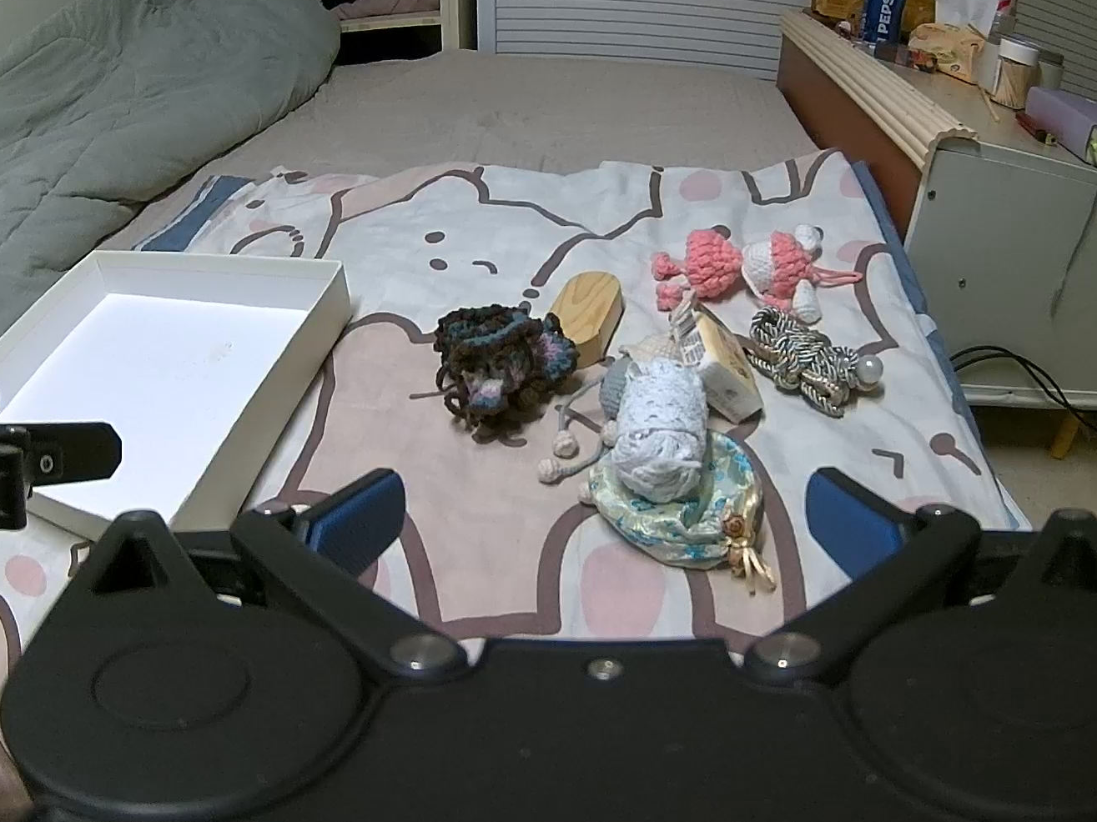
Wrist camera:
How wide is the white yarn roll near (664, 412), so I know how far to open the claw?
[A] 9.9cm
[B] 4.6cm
B
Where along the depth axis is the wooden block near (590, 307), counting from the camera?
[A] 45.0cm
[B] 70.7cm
A
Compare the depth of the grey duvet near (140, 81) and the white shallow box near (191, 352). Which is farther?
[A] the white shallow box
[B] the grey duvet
B
